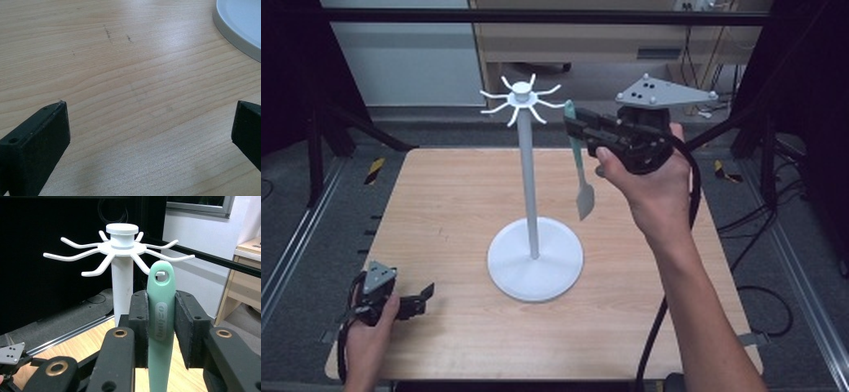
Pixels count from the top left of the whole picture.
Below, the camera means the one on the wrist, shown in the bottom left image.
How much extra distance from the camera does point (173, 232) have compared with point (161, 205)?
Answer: 0.22 m
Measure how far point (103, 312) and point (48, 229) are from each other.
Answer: 0.87 m
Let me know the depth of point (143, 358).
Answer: 0.08 m
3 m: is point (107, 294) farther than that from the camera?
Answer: nope
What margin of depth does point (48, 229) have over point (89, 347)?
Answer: 0.66 m
